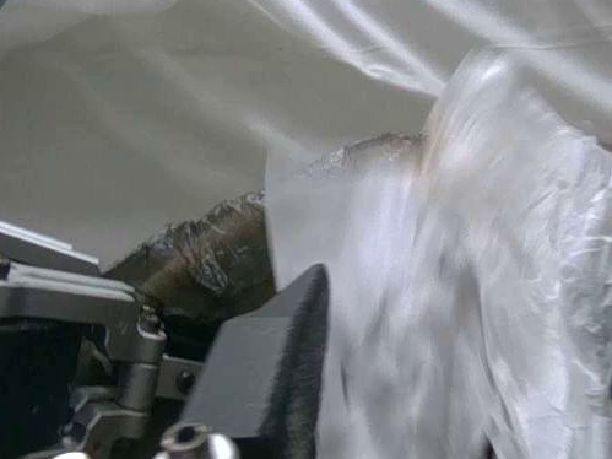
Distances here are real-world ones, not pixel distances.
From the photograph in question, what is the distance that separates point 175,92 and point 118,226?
3.49 inches

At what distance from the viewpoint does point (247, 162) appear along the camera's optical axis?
16.81 inches

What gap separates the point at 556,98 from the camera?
0.389 metres

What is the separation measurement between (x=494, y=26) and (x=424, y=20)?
48mm

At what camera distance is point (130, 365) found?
17.9cm

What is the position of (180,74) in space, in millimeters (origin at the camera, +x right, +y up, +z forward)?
(-82, 78, 430)

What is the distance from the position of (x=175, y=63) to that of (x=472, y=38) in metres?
0.201

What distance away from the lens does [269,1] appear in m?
0.408

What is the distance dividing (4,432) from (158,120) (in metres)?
0.306

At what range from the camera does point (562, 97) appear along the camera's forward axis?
389 mm

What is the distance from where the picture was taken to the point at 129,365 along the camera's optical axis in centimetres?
17.9

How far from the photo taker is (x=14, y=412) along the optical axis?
0.496 ft

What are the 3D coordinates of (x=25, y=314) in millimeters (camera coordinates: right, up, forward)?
(-64, -15, 149)

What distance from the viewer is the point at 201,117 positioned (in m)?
0.430

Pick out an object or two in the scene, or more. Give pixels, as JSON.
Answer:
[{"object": "crumpled white wrapper", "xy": [471, 370]}]
